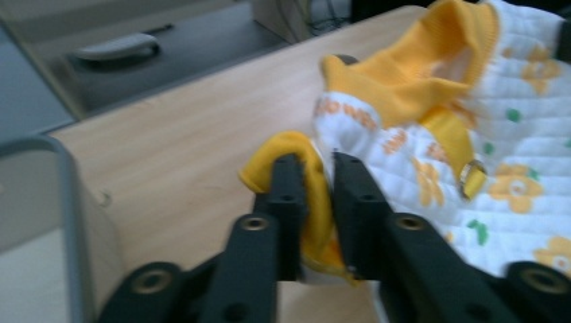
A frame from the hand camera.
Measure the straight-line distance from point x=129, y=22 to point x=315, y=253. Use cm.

Approximately 121.8 cm.

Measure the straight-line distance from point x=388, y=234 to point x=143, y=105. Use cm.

Approximately 36.8 cm.

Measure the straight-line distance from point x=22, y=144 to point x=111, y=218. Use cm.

Approximately 8.6 cm.

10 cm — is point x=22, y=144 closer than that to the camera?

no

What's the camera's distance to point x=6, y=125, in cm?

Its depth is about 97.5 cm.

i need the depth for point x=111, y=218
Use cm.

It's 25.3 cm away.

